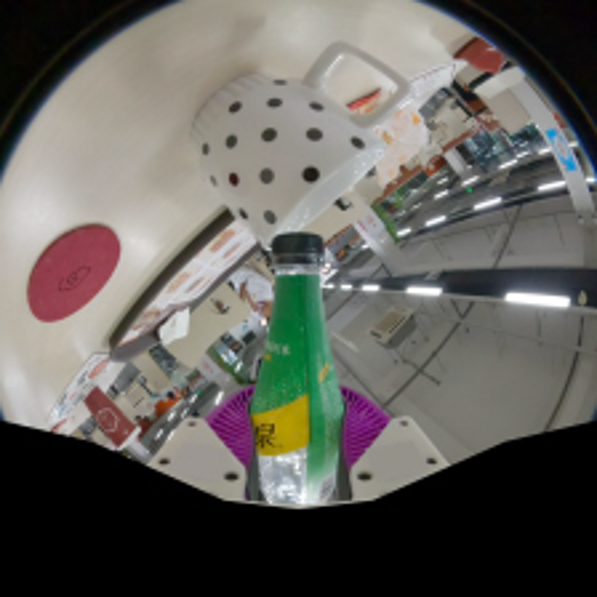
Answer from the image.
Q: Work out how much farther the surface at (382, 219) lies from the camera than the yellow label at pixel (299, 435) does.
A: 6.97 metres, approximately.
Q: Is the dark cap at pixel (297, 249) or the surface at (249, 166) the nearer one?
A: The surface at (249, 166) is in front.
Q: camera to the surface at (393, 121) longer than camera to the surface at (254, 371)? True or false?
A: False.
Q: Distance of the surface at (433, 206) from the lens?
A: Estimated at 6.70 metres.
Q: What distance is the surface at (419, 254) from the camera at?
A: It's 6.75 metres away.
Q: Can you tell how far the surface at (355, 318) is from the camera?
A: It's roughly 6.82 metres from the lens.
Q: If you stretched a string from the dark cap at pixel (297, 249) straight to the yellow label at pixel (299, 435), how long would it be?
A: About 0.09 metres, straight-line.
